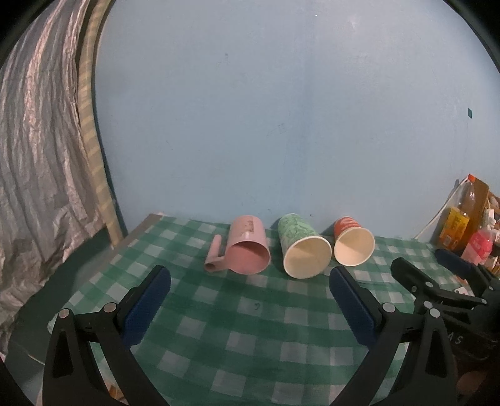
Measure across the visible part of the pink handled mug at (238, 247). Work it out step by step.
Physical size ≈ 10.6 cm
Endpoints: (236, 273), (241, 215)
Size in pixels = √((241 - 236)² + (273 - 215)²) = 58 px
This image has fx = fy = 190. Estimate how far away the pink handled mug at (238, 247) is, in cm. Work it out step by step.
Distance from the camera = focal length × physical size / size in pixels = 190 × 10.6 / 58 = 34.7 cm
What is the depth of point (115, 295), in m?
0.229
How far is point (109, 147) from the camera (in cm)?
40.7
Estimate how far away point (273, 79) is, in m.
0.313
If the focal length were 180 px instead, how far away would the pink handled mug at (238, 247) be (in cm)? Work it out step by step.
Distance from the camera = focal length × physical size / size in pixels = 180 × 10.6 / 58 = 32.9 cm
